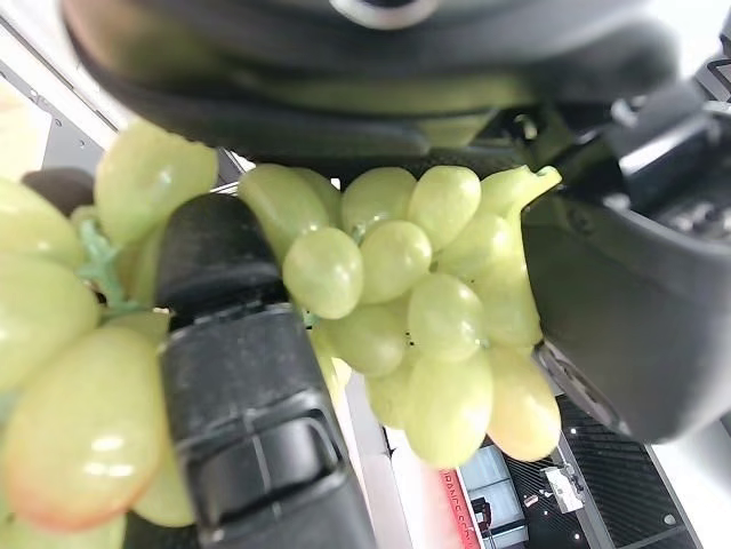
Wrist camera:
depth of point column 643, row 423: 0.069 meters.
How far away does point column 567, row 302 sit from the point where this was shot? 0.071 meters.
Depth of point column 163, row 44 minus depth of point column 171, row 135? -0.021 meters.
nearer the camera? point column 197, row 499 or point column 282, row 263 Point column 197, row 499.
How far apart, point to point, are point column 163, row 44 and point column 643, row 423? 0.103 meters.
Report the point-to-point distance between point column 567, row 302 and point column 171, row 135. 0.085 meters.
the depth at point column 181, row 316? 0.057 meters.
